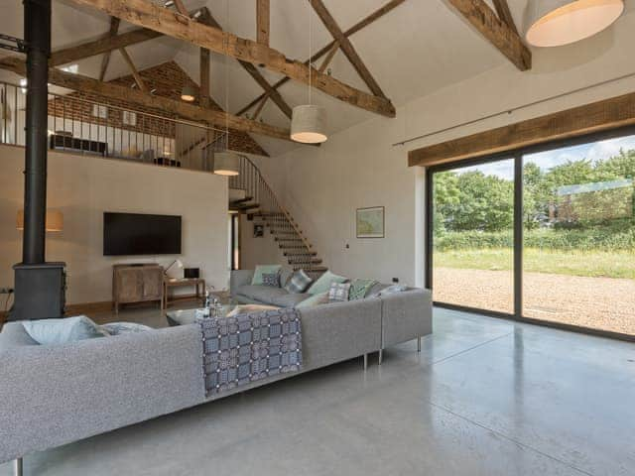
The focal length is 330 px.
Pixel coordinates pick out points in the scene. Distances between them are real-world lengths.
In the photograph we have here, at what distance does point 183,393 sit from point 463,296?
5.07 metres

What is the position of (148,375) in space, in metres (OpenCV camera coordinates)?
(-1.01, 0.82, 2.01)

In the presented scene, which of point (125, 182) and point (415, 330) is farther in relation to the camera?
point (125, 182)

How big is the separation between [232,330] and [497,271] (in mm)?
4681

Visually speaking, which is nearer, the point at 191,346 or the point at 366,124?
the point at 191,346

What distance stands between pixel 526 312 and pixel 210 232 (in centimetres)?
608

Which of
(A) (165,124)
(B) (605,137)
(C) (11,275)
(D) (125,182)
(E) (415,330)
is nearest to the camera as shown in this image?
(E) (415,330)

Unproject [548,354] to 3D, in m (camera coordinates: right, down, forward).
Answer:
(2.53, 1.28, 3.67)

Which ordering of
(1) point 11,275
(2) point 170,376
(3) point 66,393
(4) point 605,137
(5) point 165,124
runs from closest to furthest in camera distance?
1. (3) point 66,393
2. (2) point 170,376
3. (4) point 605,137
4. (1) point 11,275
5. (5) point 165,124

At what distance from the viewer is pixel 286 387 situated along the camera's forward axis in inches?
113

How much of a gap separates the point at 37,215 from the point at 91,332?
2.98m

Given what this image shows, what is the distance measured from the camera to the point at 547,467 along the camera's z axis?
6.16ft

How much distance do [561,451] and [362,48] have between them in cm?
612

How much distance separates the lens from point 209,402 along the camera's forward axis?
8.48 feet

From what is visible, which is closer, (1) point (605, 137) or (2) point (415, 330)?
(2) point (415, 330)

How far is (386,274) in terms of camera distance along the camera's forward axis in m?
6.90

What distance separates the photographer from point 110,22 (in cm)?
615

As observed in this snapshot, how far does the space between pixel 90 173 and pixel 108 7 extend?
344cm

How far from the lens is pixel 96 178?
19.7 ft

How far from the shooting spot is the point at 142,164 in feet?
21.3

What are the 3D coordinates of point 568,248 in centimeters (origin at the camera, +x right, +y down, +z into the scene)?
(348, 14, 465)

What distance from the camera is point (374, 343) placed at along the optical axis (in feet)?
10.7

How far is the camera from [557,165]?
478 centimetres
